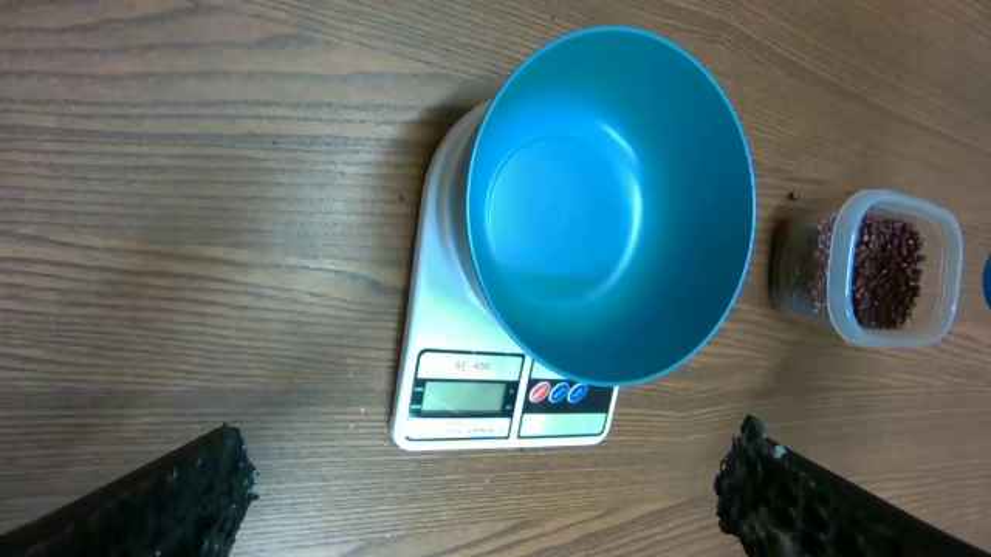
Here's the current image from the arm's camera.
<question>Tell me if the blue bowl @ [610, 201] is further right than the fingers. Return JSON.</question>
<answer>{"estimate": true}</answer>
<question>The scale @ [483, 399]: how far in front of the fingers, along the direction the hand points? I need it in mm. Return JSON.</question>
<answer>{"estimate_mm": 171}</answer>
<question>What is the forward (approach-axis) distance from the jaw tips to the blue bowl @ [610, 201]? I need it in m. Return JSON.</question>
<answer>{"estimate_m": 0.226}</answer>
